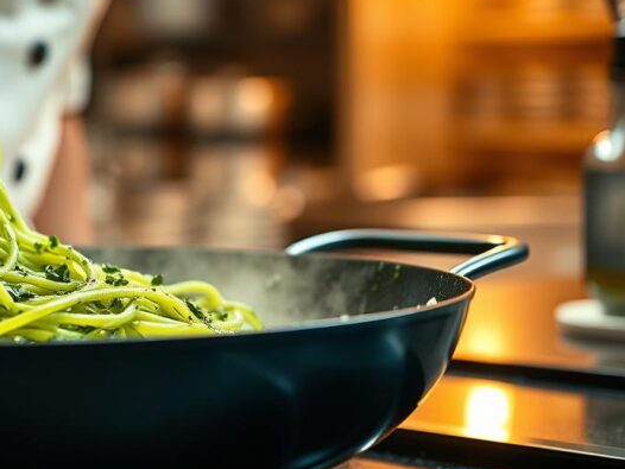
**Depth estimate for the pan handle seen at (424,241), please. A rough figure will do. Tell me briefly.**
The pan handle seen at (424,241) appears at a camera distance of 76 centimeters.

